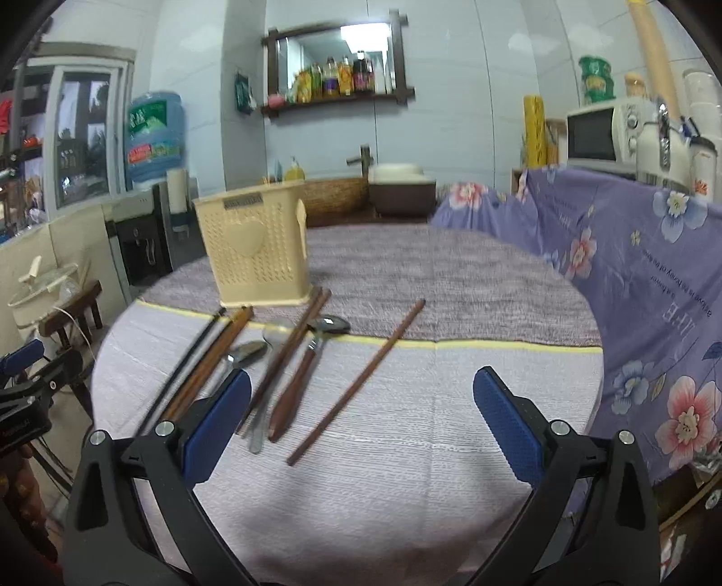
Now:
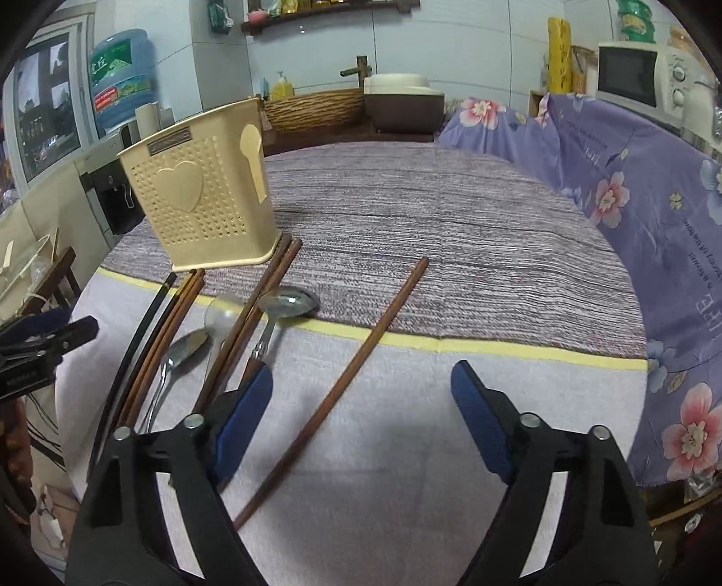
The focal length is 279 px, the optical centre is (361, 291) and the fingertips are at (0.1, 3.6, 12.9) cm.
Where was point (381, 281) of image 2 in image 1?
[393, 314]
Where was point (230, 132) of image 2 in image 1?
[291, 202]
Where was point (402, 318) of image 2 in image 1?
[409, 333]
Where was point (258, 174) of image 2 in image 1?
[303, 238]
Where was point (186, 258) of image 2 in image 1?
[236, 297]
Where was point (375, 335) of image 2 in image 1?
[391, 340]
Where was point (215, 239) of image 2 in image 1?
[266, 283]
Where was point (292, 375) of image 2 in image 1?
[334, 365]
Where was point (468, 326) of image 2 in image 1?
[455, 334]
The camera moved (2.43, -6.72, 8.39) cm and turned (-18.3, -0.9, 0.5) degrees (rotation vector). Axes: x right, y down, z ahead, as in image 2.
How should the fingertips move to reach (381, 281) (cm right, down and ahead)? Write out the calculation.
Same point in image 1: (393, 314)
Lens distortion: small
Without the rotation = (393, 314) rotated by (18.3, 0.9, -0.5) degrees = (398, 223)
Shift in y = 223 - 281 = -58 px
Pixels from centre = 223 - 291 = -68 px
Depth = (focal length * move down - pixels from centre * move ahead) / shift = (279 * (-6.72) - (-68) * 8.39) / (-58) = (-1874.88 - (-570.52)) / (-58) = -1304.36 / (-58) = 22.5 cm
Right of the camera = (x - centre x) * depth / focal length = (381 - 361) * 22.5 / 279 = 1.6 cm
Down from the camera = (y - centre y) * depth / focal length = (281 - 291) * 22.5 / 279 = -0.8 cm
Offset = (right, down, depth) - fingertips = (1.6, -0.8, 22.5) - (0.1, 3.6, 12.9) = (1.5, -4.4, 9.6) cm
Would the fingertips close on that exact spot? no
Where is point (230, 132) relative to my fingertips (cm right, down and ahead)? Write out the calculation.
Same point in image 1: (291, 202)
Lens distortion: too large to triangulate
Depth ~ 17.2 cm
Right of the camera ~ -10.2 cm
Down from the camera ~ -12.3 cm
Offset = (right, down, depth) - fingertips = (-10.2, -12.3, 17.2) - (0.1, 3.6, 12.9) = (-10.3, -15.9, 4.3) cm
Would the fingertips close on that exact spot? no
